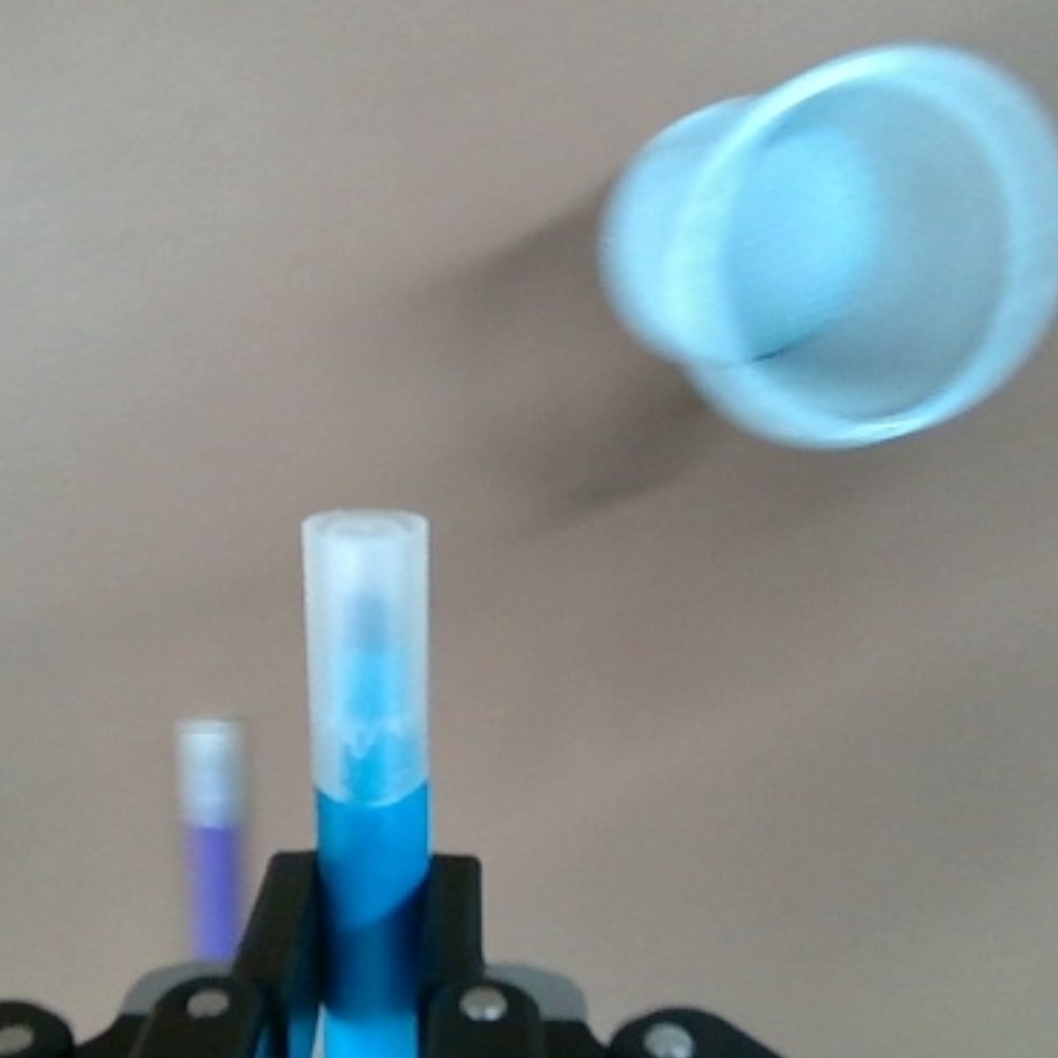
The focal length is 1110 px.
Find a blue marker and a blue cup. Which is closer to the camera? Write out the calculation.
Blue marker: at (362, 775), depth ≈ 14.1 cm
Blue cup: at (841, 245), depth ≈ 35.0 cm
Comparison: 14.1 < 35.0
Closer to the camera: blue marker
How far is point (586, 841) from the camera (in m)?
0.409
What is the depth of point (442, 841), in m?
0.404
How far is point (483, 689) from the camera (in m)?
0.389
